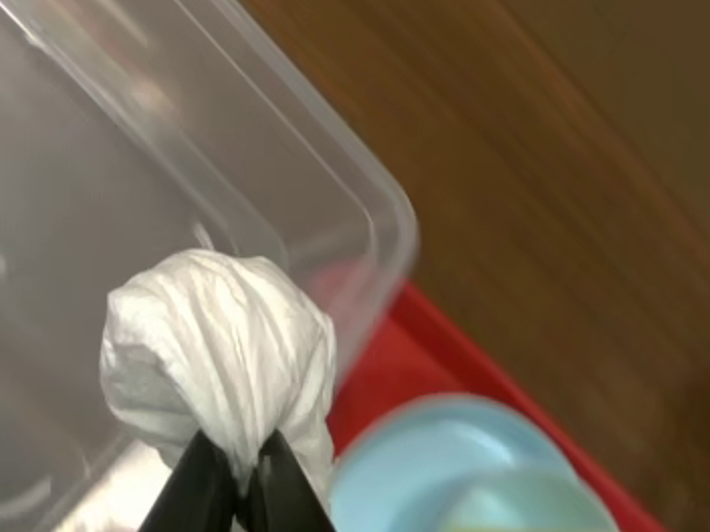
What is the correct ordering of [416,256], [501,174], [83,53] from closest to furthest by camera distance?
[83,53]
[416,256]
[501,174]

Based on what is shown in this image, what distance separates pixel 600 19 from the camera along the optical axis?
0.43m

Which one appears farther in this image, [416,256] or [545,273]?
[545,273]

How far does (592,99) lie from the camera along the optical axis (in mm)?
471

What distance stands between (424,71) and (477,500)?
0.783ft

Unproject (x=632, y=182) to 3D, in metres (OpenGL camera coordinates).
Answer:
(0.187, 0.058, -0.482)

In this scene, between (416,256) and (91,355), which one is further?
(416,256)

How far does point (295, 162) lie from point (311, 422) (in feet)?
0.49

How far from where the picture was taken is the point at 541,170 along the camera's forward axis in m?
0.43

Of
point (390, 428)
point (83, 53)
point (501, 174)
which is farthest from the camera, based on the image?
point (501, 174)

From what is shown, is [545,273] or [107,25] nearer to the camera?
[107,25]

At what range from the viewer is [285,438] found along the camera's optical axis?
94mm

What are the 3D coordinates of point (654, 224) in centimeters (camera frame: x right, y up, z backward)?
(20.1, 2.9, -48.4)

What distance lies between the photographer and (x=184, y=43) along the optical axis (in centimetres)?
22.1

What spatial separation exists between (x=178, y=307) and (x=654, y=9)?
40.2cm

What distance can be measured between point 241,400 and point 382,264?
0.415 ft

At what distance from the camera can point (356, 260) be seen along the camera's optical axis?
22.2 centimetres

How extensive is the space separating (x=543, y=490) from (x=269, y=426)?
0.783 ft

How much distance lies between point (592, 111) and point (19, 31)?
37.2 centimetres

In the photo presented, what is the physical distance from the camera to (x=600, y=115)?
0.48 m

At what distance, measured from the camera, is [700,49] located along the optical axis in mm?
415

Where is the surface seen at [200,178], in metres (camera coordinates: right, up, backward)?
(-0.069, 0.039, -0.285)

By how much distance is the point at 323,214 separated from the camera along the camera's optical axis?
24.3cm
